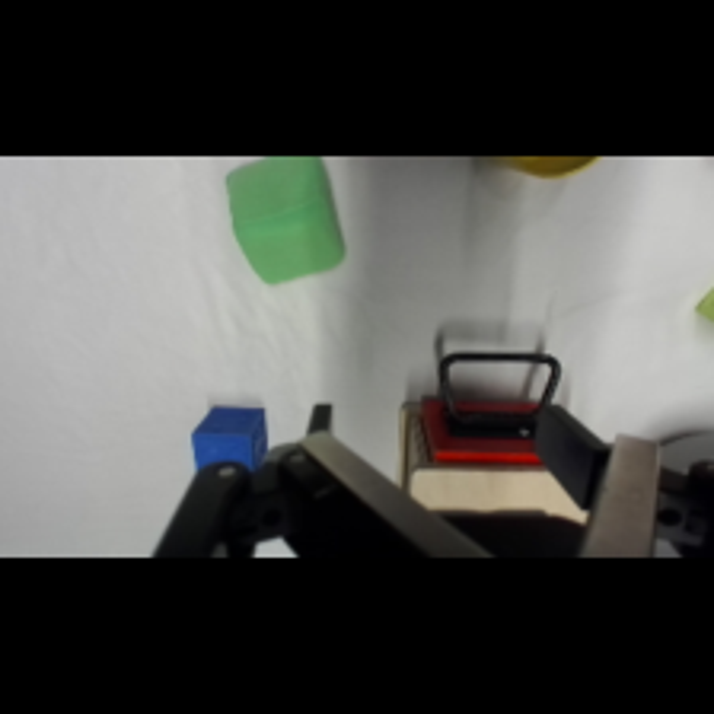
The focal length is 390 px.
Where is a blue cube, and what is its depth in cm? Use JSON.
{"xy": [227, 438], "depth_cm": 36.8}
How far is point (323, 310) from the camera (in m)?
0.371
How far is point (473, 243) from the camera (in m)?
0.344
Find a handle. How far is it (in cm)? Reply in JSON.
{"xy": [498, 390], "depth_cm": 39.6}
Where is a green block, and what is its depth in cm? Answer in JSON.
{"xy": [285, 218], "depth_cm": 29.9}
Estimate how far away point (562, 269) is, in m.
0.349
